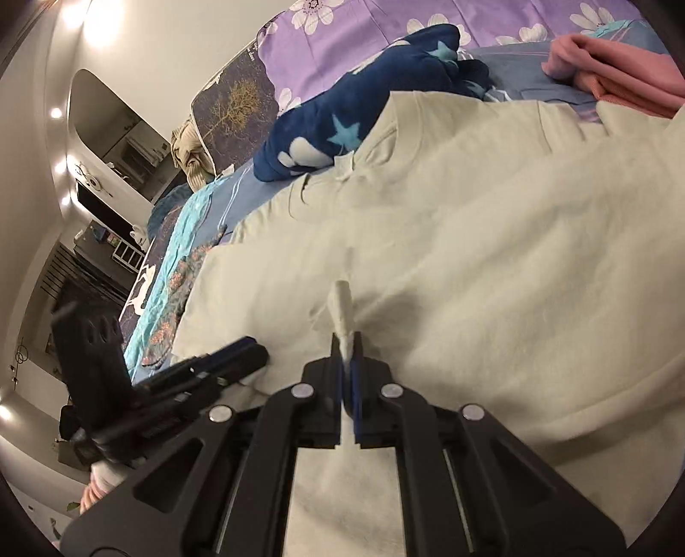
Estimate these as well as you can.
Operator: depth from camera for the point at (145, 115)
(in cm) Roughly is fine. Answer in a sentence.
Robot: The depth is 122 cm.
Operator: Which is nearer to us in this shot, the point at (474, 408) or the point at (135, 302)? Tell me briefly.
Robot: The point at (474, 408), by the look of it.
Operator: Which object lies further away from the lens, the point at (174, 184) or the point at (531, 120)? Tell me briefly.
Robot: Looks like the point at (174, 184).
Operator: Quick one: depth of the point at (306, 333)? (in cm) Roughly is fine. Answer in a sentence.
Robot: I'd estimate 17 cm.
Operator: How far is the point at (416, 394) located from the point at (531, 120)? (in cm) Roughly is fine. Tell me briefly.
Robot: approx 18 cm
Operator: i need the depth for the point at (416, 394)
(in cm) Roughly is fine. Answer in a sentence.
Robot: The camera is 7 cm from the point at (416, 394).
Operator: Determine the distance from the point at (135, 302) to the point at (474, 408). (in cm) Roughly is fine. Answer in a sentence.
Robot: I get 97 cm.
